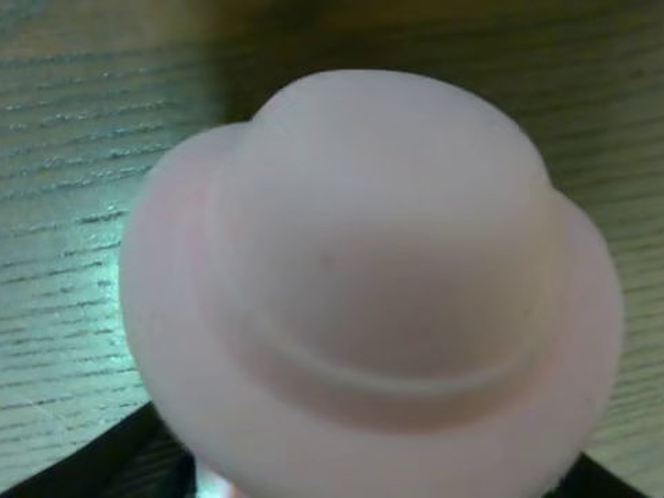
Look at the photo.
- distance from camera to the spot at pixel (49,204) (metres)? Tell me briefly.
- Along the camera's viewing axis, the spot at pixel (49,204) is 0.092 m out.
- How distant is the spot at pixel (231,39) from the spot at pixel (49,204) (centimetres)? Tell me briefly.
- From the spot at pixel (49,204) to the spot at pixel (231,39) it is 5.0 cm.
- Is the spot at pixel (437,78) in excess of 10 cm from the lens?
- no
